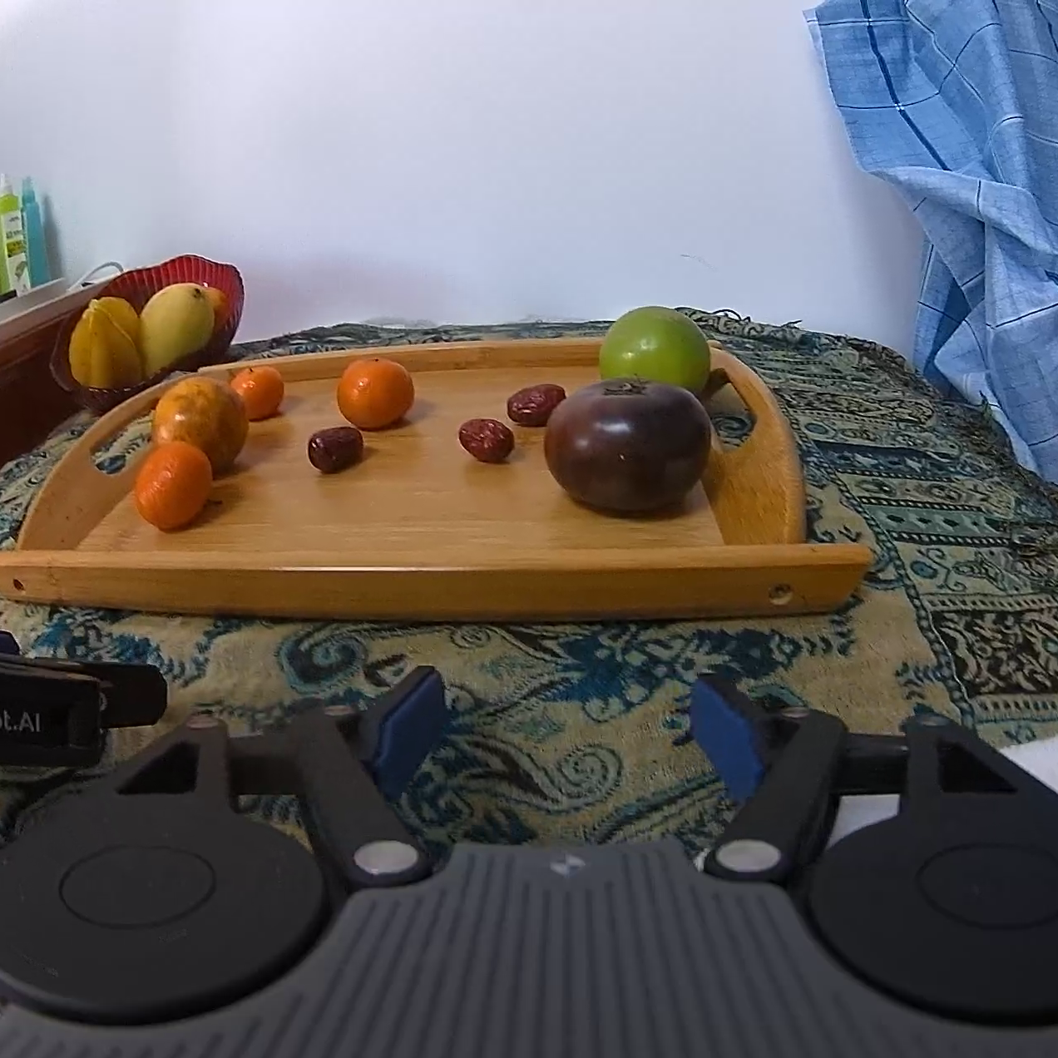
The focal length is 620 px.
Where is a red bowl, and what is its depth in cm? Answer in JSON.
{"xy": [140, 283], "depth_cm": 53.3}
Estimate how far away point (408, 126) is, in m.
0.57
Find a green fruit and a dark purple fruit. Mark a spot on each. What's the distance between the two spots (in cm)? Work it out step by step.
Green fruit: pixel (653, 343), depth ≈ 29.4 cm
Dark purple fruit: pixel (625, 444), depth ≈ 22.1 cm
Offset in the image plane ≈ 6.4 cm
Depth offset = 29.4 - 22.1 = 7.3 cm
Total distance = sqrt(offset in the image plane^2 + depth offset^2) = sqrt(6.4^2 + 7.3^2) = 9.7 cm
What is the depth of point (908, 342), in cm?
67.3
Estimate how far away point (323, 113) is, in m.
0.56
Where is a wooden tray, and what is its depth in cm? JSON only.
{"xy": [422, 531], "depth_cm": 23.8}
